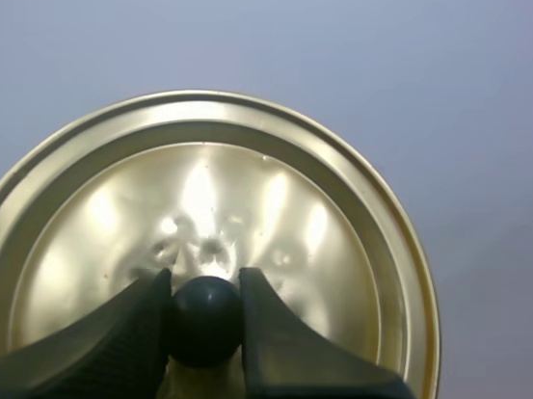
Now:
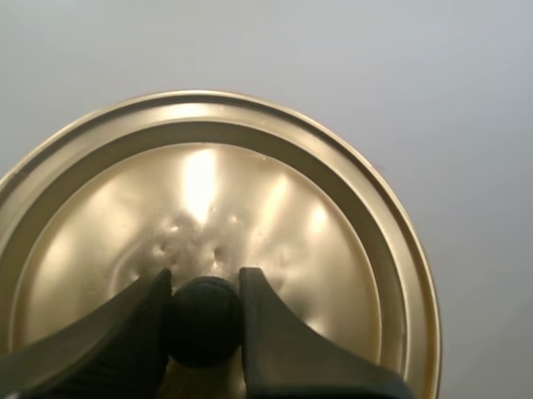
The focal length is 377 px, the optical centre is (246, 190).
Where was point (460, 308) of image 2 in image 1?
[473, 202]
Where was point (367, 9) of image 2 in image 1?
out of view
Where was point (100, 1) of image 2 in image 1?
out of view
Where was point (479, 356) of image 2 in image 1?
[487, 253]
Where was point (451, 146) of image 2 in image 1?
out of view
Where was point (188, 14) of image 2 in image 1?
out of view
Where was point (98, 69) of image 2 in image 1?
out of view
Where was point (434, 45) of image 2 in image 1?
out of view
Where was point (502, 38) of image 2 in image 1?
out of view
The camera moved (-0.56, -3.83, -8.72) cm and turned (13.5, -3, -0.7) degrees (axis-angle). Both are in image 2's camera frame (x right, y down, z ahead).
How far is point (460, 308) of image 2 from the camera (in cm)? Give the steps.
Match in image 1: (473, 202)
Lens distortion: small
Without the rotation = (473, 202) rotated by (-13.5, 3, 0.7) degrees = (510, 299)
Parallax in x = 510 - 460 = 50 px
Pixels from centre = 510 - 246 = 264 px
Depth = (focal length × move right - pixels from centre × move ahead) / parallax = (377 × (-0.56) - 264 × (-8.72)) / 50 = (-211.12 - (-2302.08)) / 50 = 2090.96 / 50 = 41.8 cm
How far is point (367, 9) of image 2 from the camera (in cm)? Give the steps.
Match in image 1: out of view, so can't triangulate
Estimated depth ≈ 39.7 cm
